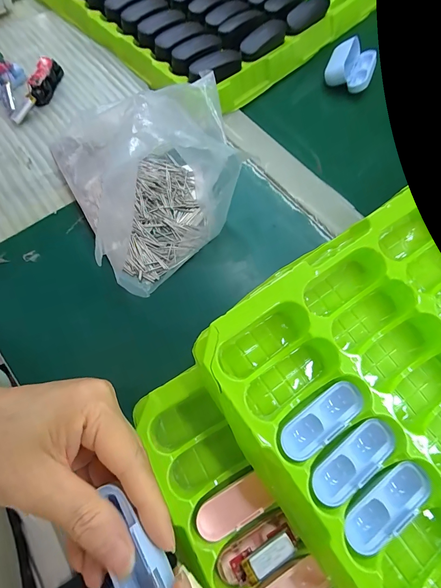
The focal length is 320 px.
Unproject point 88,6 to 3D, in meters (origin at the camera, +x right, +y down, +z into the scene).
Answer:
(-0.164, -0.358, 0.399)

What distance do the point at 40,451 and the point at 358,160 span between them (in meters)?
0.397

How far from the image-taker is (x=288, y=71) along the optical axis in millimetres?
393

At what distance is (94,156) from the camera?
0.313m

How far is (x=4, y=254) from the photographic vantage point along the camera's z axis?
0.299 meters

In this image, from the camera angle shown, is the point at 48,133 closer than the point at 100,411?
No

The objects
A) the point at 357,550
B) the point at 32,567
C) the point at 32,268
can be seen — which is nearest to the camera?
the point at 357,550

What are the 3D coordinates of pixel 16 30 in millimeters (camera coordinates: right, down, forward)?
(-261, -338, 411)

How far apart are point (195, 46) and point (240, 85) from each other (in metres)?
0.061

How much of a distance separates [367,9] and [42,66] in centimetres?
42.1

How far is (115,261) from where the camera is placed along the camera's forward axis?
0.935ft

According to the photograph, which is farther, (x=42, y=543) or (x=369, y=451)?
(x=42, y=543)

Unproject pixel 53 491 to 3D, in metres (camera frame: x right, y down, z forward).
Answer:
(-0.076, 0.089, 0.145)

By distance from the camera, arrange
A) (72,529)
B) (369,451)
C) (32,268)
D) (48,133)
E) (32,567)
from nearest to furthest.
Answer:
(72,529)
(369,451)
(32,567)
(32,268)
(48,133)

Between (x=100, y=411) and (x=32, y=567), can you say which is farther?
(x=32, y=567)

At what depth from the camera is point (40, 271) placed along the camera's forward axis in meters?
0.307

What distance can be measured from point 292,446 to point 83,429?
0.418 feet

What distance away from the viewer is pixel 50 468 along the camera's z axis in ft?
0.482

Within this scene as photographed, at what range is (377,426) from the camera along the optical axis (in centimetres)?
21.4

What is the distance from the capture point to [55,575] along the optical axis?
239 mm

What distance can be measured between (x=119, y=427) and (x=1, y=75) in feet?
1.387

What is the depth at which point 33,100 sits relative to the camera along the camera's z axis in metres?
0.354

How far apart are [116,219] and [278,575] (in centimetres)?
29.1
